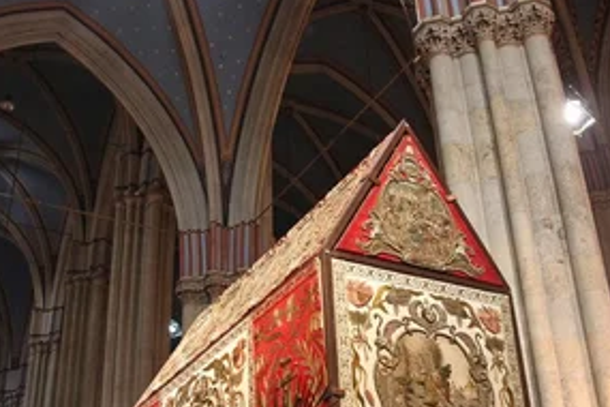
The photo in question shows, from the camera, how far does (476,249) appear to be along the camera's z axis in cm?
342

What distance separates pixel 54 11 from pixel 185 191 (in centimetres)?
329

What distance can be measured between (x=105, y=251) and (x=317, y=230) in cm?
1298

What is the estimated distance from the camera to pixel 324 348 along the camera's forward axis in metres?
2.73

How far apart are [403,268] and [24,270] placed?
21.4m

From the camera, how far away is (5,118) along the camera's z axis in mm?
17158

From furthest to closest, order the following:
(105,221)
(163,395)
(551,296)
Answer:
1. (105,221)
2. (551,296)
3. (163,395)

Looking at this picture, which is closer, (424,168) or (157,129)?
(424,168)

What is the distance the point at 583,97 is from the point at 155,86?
22.8 feet

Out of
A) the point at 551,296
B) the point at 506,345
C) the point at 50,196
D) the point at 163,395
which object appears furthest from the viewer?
the point at 50,196

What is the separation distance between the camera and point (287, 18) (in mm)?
12752

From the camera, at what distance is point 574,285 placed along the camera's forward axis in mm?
6873

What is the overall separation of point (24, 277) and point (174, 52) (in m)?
12.2

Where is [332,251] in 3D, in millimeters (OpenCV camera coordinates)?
(94, 164, 2919)

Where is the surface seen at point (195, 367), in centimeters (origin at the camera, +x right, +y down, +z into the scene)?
(-48, 72, 376)

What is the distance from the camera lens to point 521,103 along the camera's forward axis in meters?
7.63

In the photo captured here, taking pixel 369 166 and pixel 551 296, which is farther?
pixel 551 296

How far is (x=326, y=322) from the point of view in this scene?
9.04ft

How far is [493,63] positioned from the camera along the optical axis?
789 centimetres

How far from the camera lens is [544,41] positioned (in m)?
7.95

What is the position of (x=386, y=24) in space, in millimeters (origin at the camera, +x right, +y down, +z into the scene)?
(1446, -3187, 15419)

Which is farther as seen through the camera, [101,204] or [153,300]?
[101,204]

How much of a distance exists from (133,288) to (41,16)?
14.1 ft
